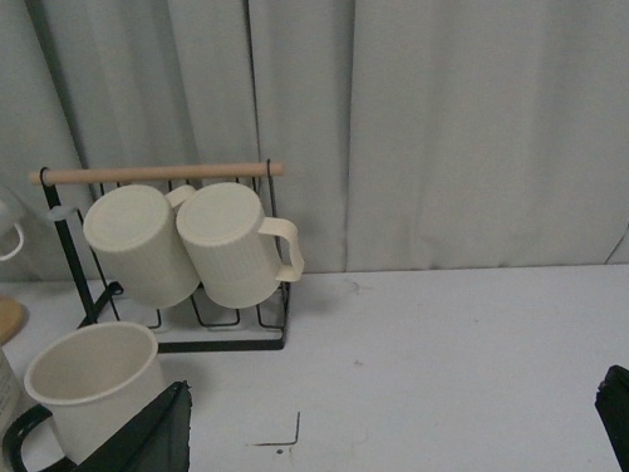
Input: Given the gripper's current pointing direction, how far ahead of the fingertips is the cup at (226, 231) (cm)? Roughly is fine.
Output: 31 cm.
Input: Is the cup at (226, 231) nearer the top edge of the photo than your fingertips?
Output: Yes.
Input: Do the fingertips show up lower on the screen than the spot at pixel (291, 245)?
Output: Yes.
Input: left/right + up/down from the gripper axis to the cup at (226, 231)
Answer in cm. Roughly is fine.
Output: Left by 10 cm / down by 11 cm.
